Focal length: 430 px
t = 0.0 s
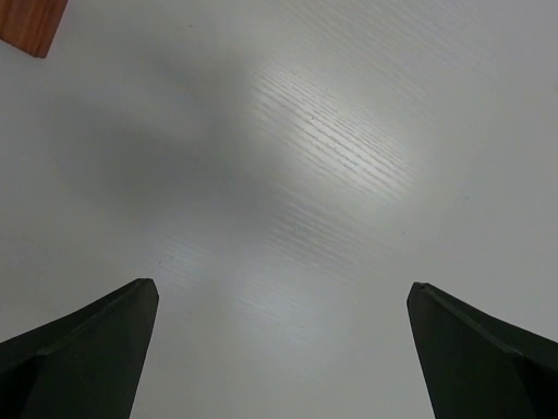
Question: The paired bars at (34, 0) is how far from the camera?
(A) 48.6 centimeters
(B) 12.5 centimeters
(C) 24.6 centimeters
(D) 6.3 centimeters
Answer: (C) 24.6 centimeters

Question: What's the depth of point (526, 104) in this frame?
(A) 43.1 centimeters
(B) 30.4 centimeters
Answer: (B) 30.4 centimeters

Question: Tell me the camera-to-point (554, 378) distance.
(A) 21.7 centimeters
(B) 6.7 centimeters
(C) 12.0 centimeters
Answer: (B) 6.7 centimeters

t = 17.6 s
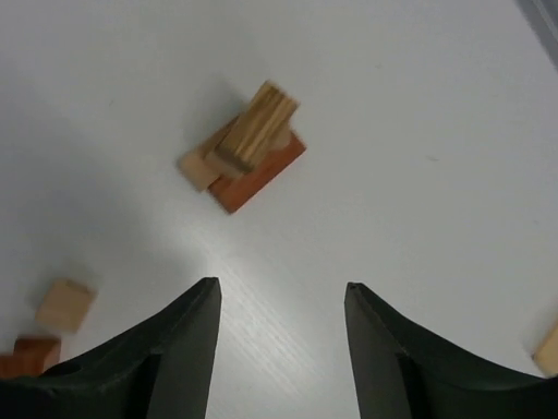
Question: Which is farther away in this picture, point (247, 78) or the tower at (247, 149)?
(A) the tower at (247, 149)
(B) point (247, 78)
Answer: (B) point (247, 78)

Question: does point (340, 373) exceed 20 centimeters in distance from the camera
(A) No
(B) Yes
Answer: (B) Yes

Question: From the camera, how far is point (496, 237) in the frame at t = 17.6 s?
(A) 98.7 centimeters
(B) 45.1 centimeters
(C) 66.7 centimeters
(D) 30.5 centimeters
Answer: (B) 45.1 centimeters

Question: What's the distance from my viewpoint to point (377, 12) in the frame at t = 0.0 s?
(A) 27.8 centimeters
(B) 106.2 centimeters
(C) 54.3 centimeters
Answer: (A) 27.8 centimeters

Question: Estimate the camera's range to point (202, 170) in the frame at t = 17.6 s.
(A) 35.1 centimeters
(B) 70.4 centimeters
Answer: (A) 35.1 centimeters

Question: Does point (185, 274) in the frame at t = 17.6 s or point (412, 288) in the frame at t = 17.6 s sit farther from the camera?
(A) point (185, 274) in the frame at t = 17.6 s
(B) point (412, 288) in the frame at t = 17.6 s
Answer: (B) point (412, 288) in the frame at t = 17.6 s

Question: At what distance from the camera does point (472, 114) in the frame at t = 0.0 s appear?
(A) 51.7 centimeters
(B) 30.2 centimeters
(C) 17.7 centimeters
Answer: (B) 30.2 centimeters

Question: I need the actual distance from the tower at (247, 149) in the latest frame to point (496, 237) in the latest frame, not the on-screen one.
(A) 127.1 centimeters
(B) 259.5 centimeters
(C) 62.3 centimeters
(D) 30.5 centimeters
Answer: (D) 30.5 centimeters

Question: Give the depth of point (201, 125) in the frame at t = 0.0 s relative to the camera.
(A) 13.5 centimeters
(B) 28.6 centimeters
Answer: (B) 28.6 centimeters

